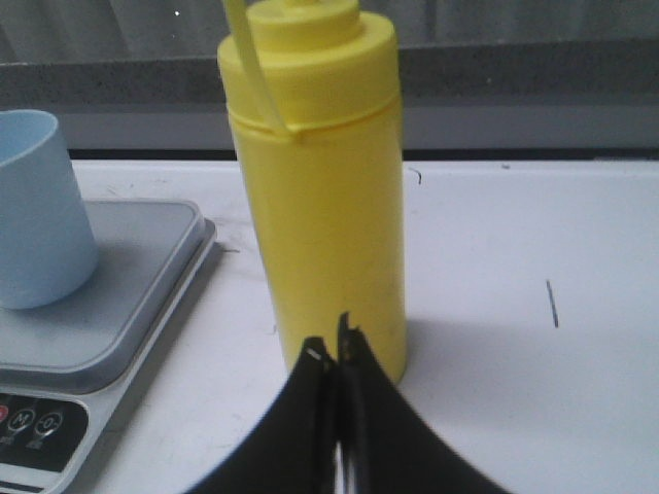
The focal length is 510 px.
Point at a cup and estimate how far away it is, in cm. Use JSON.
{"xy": [48, 251], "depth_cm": 24.8}
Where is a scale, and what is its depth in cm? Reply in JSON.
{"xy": [74, 352], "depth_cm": 24.3}
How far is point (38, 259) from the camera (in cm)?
24.6
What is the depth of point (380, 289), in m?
0.195
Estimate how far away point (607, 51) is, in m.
0.350
